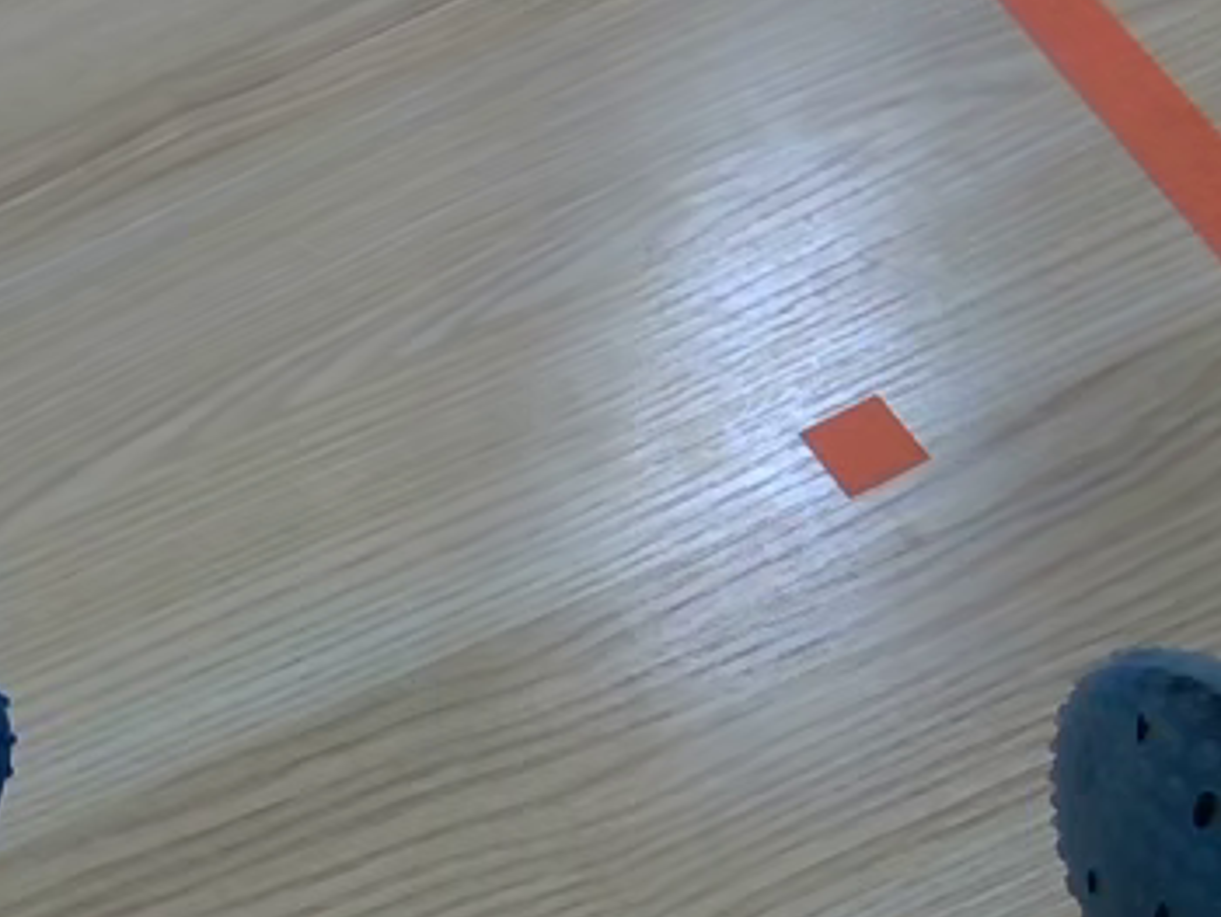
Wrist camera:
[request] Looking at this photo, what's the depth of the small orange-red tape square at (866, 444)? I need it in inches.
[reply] 12.0 inches
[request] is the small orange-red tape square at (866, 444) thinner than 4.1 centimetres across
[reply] yes
